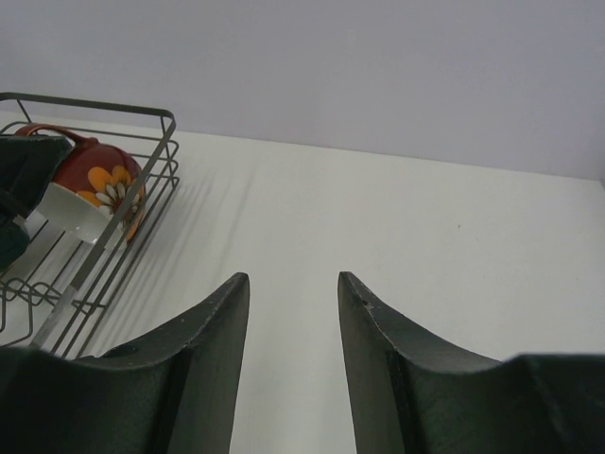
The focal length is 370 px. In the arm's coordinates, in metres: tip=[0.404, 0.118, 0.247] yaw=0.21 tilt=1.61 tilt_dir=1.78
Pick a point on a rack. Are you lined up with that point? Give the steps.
Rack: pixel (63, 306)
Spot straight below the gripper: (297, 431)
Gap right in the picture ≈ -0.178 m
Gap up in the picture ≈ 0.059 m
Picture right, in the arm's axes = (cos(yaw), sin(yaw)) = (cos(0.21), sin(0.21)) = (0.978, 0.208)
Picture up, in the arm's axes = (-sin(yaw), cos(yaw)) = (-0.208, 0.978)
Move = gap right * picture right + gap up * picture up = -0.178 * (0.978, 0.208) + 0.059 * (-0.208, 0.978) = (-0.186, 0.021) m
Target = tip + move = (0.404, 0.118) + (-0.186, 0.021) = (0.218, 0.139) m
Distance to move = sqrt((-0.186)^2 + 0.021^2) = 0.187 m
Lined up (within 0.02 m)? 0.187 >= 0.02, so no
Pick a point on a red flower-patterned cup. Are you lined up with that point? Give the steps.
Red flower-patterned cup: pixel (93, 180)
Spot straight below the gripper: (297, 431)
Gap right in the picture ≈ -0.188 m
Gap up in the picture ≈ 0.175 m
Picture right, in the arm's axes = (cos(yaw), sin(yaw)) = (cos(0.21), sin(0.21)) = (0.978, 0.208)
Picture up, in the arm's axes = (-sin(yaw), cos(yaw)) = (-0.208, 0.978)
Move = gap right * picture right + gap up * picture up = -0.188 * (0.978, 0.208) + 0.175 * (-0.208, 0.978) = (-0.220, 0.132) m
Target = tip + move = (0.404, 0.118) + (-0.220, 0.132) = (0.184, 0.250) m
Distance to move = sqrt((-0.220)^2 + 0.132^2) = 0.257 m
Lined up (within 0.02 m)? 0.257 >= 0.02, so no
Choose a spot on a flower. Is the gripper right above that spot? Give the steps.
Flower: pixel (112, 186)
Spot straight below the gripper: (297, 431)
Gap right in the picture ≈ -0.176 m
Gap up in the picture ≈ 0.180 m
Picture right, in the arm's axes = (cos(yaw), sin(yaw)) = (cos(0.21), sin(0.21)) = (0.978, 0.208)
Picture up, in the arm's axes = (-sin(yaw), cos(yaw)) = (-0.208, 0.978)
Move = gap right * picture right + gap up * picture up = -0.176 * (0.978, 0.208) + 0.180 * (-0.208, 0.978) = (-0.210, 0.139) m
Target = tip + move = (0.404, 0.118) + (-0.210, 0.139) = (0.194, 0.257) m
Distance to move = sqrt((-0.210)^2 + 0.139^2) = 0.252 m
Lined up (within 0.02 m)? 0.252 >= 0.02, so no
